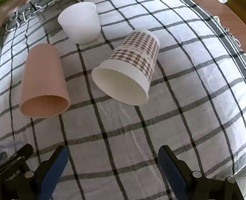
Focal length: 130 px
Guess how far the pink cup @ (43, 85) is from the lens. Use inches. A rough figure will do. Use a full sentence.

The pink cup @ (43, 85) lies at roughly 5 inches from the camera.

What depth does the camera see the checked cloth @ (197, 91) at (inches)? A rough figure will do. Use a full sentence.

The distance between the lens and the checked cloth @ (197, 91) is 7 inches.

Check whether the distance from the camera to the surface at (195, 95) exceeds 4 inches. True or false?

True

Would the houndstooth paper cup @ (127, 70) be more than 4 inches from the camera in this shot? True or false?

True

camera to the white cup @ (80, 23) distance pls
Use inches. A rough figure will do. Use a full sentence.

The white cup @ (80, 23) sits 7 inches from the camera.

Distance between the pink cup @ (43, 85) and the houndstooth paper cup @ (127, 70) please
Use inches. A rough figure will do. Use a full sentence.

Measured in 3D, the distance from the pink cup @ (43, 85) to the houndstooth paper cup @ (127, 70) is 4 inches.

